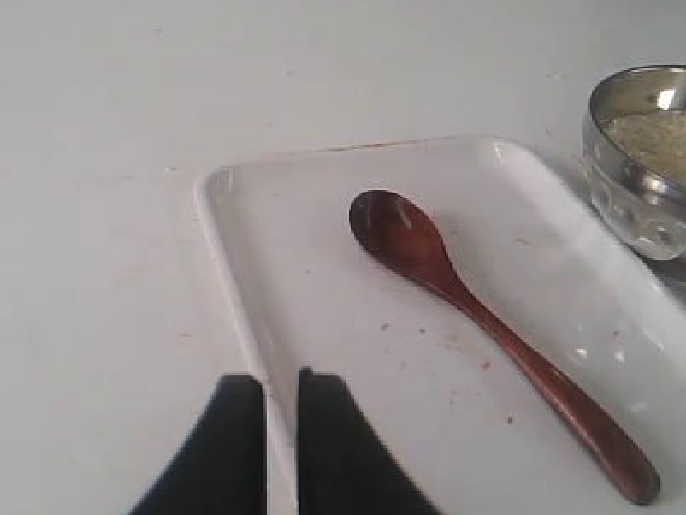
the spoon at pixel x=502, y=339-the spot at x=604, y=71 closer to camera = spoon at pixel x=502, y=339
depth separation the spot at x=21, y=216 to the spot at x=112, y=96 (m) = 0.105
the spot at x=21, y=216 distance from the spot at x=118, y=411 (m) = 0.150
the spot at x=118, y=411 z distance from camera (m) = 0.360
